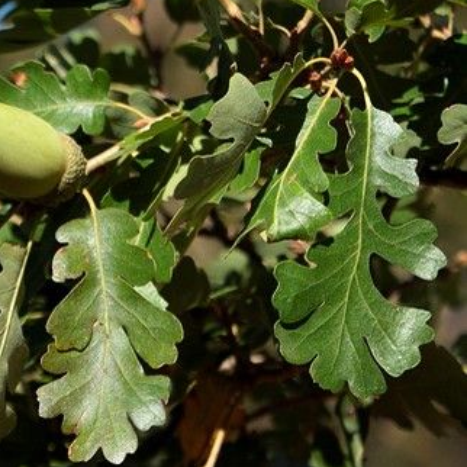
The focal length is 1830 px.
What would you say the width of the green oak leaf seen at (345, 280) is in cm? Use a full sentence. To grasp the green oak leaf seen at (345, 280), the gripper must open about 3.0 centimetres.
